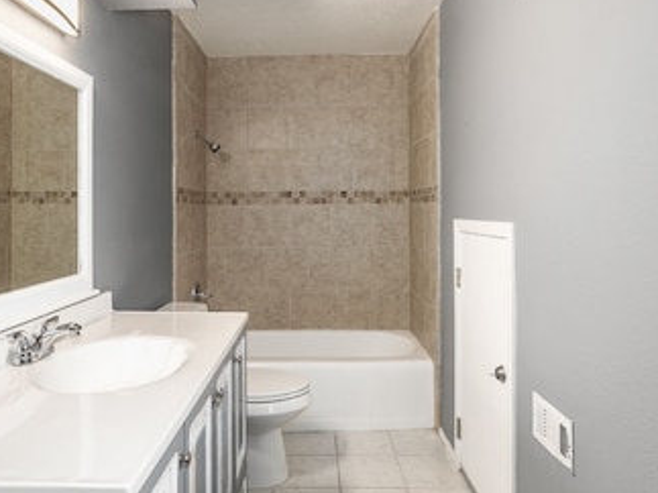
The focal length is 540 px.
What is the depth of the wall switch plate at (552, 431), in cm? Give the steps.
Edges: (532, 391), (573, 470)
True span ≈ 25.3 cm
Span in pixels = √((573 - 532)² + (470 - 391)²) = 89 px
Distance = focal length × true span / span in pixels = 540 × 25.3 / 89 = 153.5 cm
